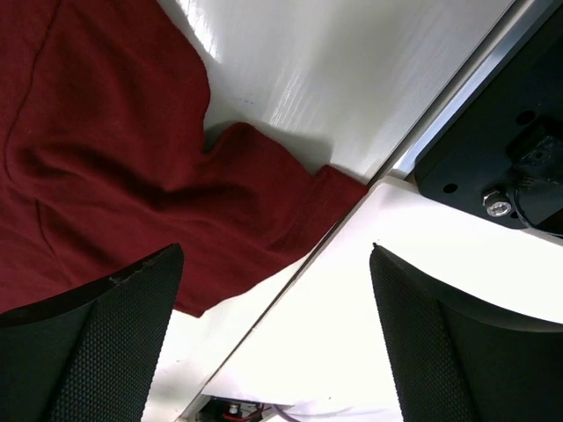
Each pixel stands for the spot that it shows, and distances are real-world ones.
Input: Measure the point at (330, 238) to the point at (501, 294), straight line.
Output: Close to 0.128 meters.
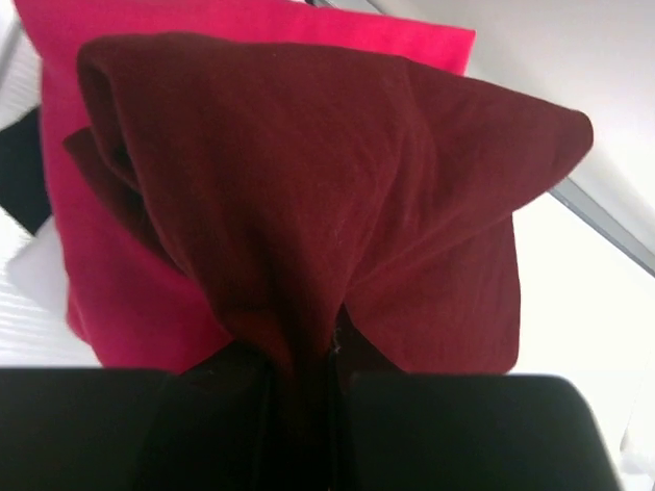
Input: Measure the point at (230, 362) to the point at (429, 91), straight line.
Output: Close to 0.145 meters.
